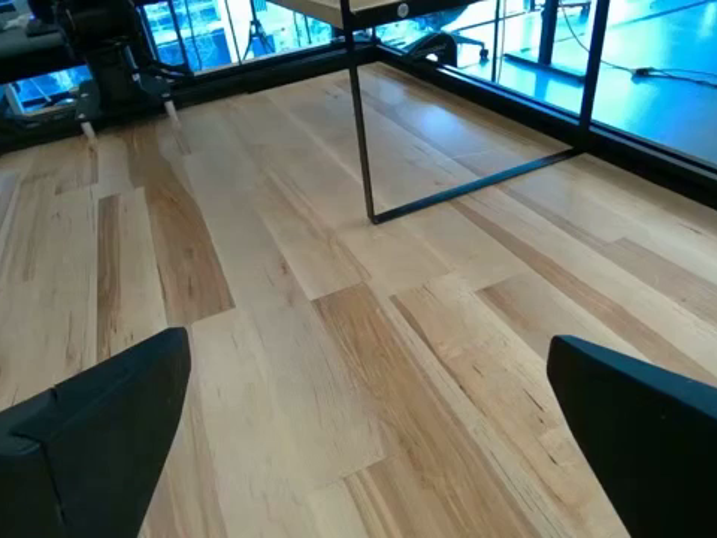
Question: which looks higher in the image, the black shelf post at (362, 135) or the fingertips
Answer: The black shelf post at (362, 135) is higher in the image.

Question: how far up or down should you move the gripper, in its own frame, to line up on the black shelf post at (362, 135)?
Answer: Shift 2.5 cm up.

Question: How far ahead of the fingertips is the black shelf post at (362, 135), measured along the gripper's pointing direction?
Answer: 24.5 cm from the fingertips.

